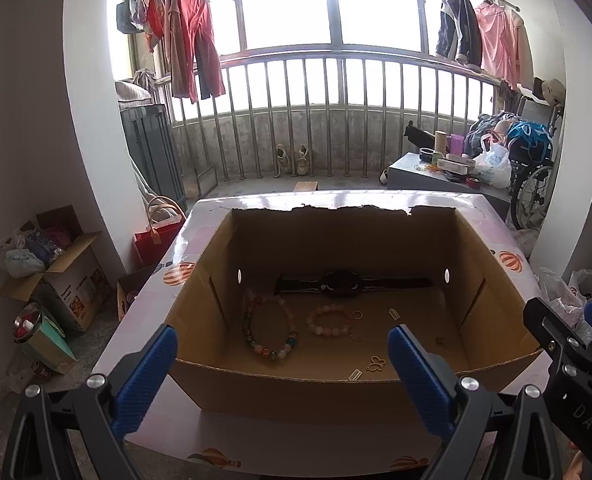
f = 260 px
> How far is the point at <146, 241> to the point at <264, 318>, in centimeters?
About 95.1cm.
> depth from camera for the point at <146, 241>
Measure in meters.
About 1.022m.
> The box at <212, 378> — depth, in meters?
About 0.151m.
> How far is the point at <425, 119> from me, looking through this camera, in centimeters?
About 171.7cm.
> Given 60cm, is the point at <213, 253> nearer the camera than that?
Yep.
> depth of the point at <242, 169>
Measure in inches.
About 84.9in.
